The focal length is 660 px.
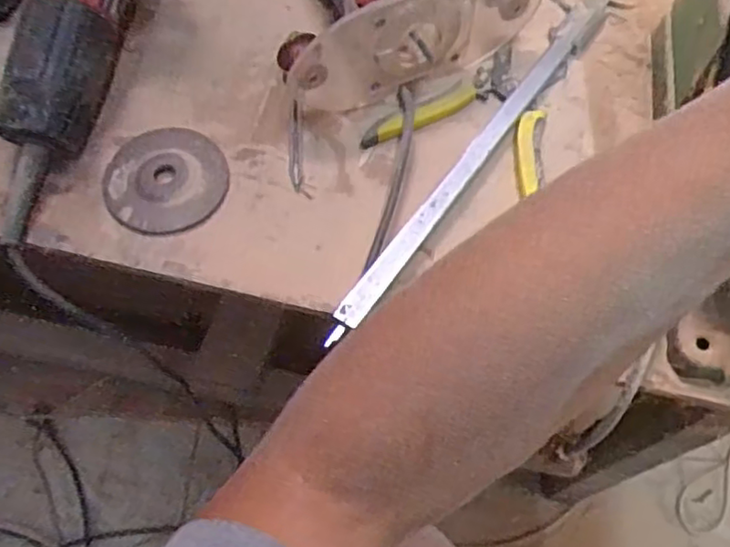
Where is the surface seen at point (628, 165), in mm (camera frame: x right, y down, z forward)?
(80, -33, 201)

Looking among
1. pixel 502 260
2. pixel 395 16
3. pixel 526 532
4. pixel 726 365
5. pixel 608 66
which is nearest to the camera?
pixel 502 260

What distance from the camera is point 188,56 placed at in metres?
0.53

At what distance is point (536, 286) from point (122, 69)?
0.43 meters

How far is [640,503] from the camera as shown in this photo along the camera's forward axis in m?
1.05

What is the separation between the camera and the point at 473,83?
516 mm

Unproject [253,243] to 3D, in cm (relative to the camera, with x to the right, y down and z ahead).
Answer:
(-7.8, -2.1, 46.2)

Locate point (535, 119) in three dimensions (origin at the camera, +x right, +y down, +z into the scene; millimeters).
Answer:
(129, -116, 503)

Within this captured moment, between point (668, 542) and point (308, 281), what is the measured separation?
2.871 ft

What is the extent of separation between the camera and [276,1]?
549mm

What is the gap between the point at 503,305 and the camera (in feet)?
0.67

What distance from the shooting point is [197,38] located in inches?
21.10

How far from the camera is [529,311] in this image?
0.20 metres

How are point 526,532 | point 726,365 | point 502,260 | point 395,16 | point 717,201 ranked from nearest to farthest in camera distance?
point 717,201
point 502,260
point 726,365
point 395,16
point 526,532

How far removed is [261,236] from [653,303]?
1.011ft

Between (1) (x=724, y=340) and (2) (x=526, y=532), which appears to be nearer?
(1) (x=724, y=340)

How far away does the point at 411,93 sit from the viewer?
1.671ft

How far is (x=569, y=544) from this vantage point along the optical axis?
102.6 centimetres

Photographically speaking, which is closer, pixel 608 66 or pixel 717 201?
pixel 717 201

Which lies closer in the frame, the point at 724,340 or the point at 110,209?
the point at 724,340

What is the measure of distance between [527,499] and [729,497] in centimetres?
33.9

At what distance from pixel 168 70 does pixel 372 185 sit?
7.57 inches

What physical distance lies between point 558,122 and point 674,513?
806mm
